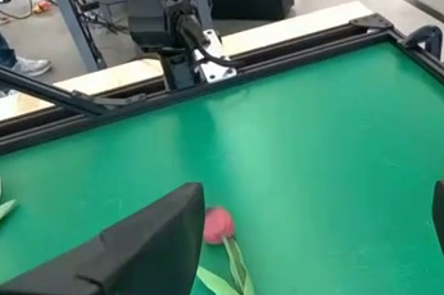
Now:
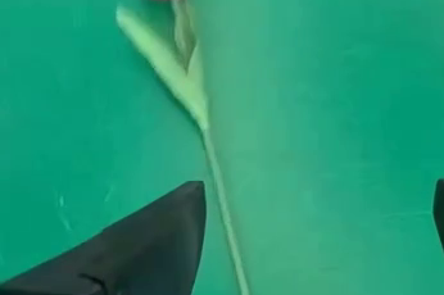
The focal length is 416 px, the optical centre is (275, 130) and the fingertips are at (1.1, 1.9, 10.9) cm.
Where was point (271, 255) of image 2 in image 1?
out of view
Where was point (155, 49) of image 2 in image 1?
[219, 283]
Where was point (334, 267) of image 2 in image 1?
out of view
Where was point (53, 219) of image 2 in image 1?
out of view
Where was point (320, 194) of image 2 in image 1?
out of view
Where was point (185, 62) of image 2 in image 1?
[241, 289]
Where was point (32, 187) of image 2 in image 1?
out of view
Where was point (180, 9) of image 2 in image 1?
[231, 249]
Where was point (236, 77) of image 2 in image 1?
[280, 293]
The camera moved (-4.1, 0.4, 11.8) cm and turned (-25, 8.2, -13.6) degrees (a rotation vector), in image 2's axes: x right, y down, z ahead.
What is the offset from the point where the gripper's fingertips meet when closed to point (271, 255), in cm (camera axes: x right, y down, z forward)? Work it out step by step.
Match in image 1: out of view, so can't triangulate
Depth by eye ≈ 25.8 cm
Right of the camera = (x − centre x) × depth / focal length = (271 − 275) × 25.8 / 416 = -0.2 cm
Down from the camera = (y − centre y) × depth / focal length = (255 − 130) × 25.8 / 416 = 7.8 cm
Offset = (right, down, depth) − fingertips = (-0.2, 7.8, 25.8) − (1.1, 1.9, 10.9) = (-1.3, 5.9, 14.9) cm
Between the fingers? no
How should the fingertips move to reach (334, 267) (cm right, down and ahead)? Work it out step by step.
Match in image 1: out of view, so can't triangulate
Depth by eye ≈ 26.0 cm
Right of the camera = (x − centre x) × depth / focal length = (334 − 275) × 26.0 / 416 = 3.7 cm
Down from the camera = (y − centre y) × depth / focal length = (267 − 130) × 26.0 / 416 = 8.6 cm
Offset = (right, down, depth) − fingertips = (3.7, 8.6, 26.0) − (1.1, 1.9, 10.9) = (2.6, 6.7, 15.1) cm
Between the fingers? no
